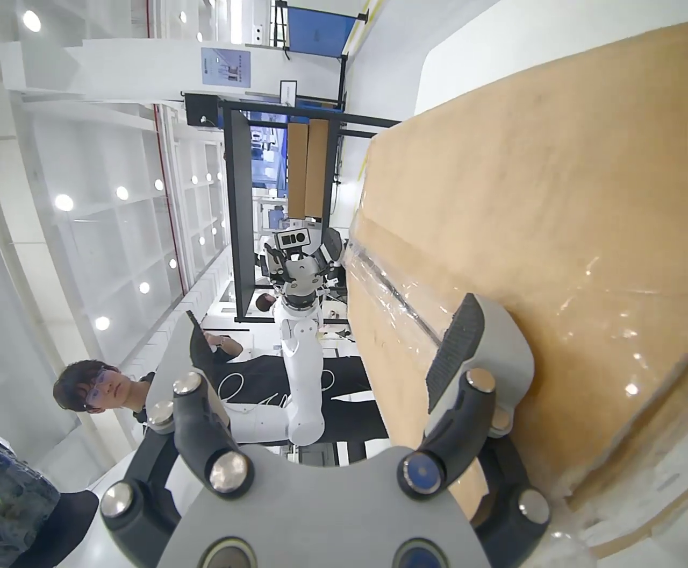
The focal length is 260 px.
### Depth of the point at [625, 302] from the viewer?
6.4cm.

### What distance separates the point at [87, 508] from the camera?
35.7cm.

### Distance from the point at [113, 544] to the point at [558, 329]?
53.0cm.

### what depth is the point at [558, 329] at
8.1cm.

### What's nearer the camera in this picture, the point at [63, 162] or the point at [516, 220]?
The point at [516, 220].

